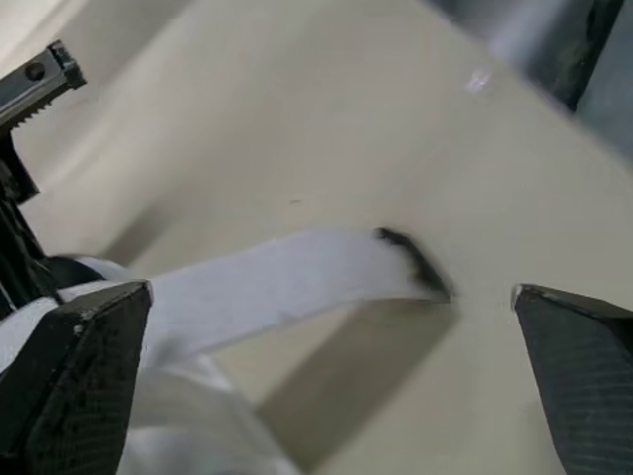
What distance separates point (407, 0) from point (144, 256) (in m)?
0.13

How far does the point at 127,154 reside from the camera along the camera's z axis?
215 mm

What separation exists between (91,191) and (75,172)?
0.62 inches

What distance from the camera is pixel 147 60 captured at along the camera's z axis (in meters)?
0.23

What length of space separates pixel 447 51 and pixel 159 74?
117 millimetres

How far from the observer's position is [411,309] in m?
0.15

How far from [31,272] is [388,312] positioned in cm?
10.5

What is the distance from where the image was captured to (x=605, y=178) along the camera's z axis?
146 mm

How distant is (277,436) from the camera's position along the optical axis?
154 mm

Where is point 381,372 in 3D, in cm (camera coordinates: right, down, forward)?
(1.8, 3.8, 15.0)

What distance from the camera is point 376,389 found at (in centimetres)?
14.9

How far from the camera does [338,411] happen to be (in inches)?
5.91

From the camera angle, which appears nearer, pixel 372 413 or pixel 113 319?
pixel 113 319

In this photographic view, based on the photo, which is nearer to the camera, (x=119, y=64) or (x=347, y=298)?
(x=347, y=298)

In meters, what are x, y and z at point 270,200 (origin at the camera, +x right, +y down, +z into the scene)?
(-0.016, -0.012, 0.181)

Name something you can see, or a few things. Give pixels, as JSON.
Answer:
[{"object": "strap", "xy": [278, 289]}]

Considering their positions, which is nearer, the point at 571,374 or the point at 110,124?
the point at 571,374

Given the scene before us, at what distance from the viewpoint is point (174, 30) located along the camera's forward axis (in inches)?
9.01
